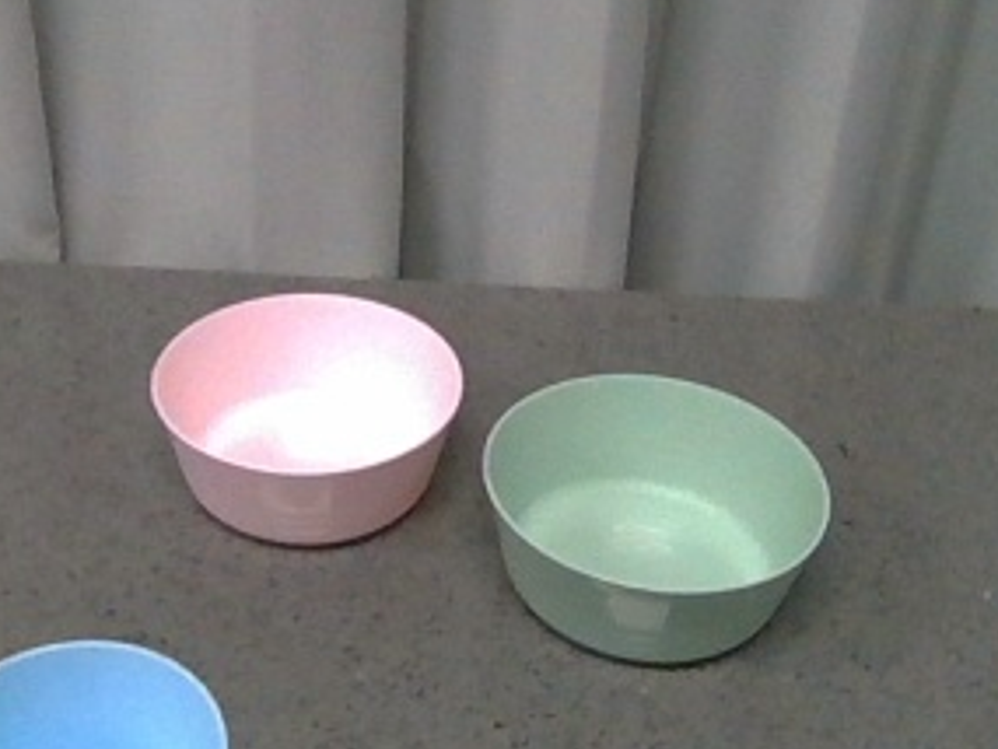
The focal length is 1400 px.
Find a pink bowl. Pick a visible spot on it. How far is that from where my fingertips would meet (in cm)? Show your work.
Where the fingertips would meet: pixel (430, 595), depth ≈ 10.0 cm
Pink bowl: pixel (306, 407), depth ≈ 58.8 cm
Ahead = object depth - fingertip depth = 58.8 - 10.0 = 48.8 cm
Right of the fingertips ≈ -1.4 cm
Down from the fingertips ≈ 3.0 cm
Total distance = sqrt(ahead^2 + right^2 + down^2) = sqrt(48.8^2 + (-1.4)^2 + 3.0^2) = 48.9 cm
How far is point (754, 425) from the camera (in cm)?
51.2
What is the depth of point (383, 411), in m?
0.576
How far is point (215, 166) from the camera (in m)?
0.671
